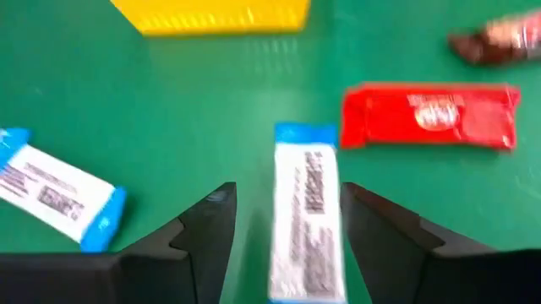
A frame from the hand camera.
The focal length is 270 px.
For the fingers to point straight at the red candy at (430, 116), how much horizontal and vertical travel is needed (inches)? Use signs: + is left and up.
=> -2.9, 0.9
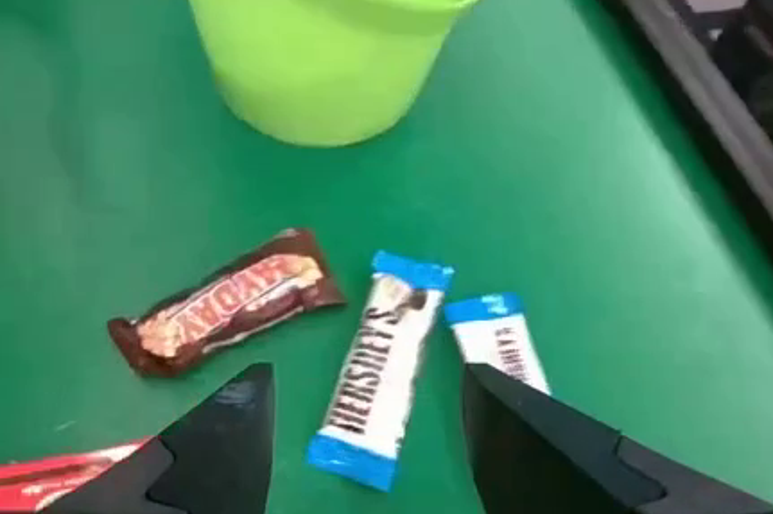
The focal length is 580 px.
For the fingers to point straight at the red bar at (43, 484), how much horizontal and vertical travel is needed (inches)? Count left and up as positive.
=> 4.3, -2.9
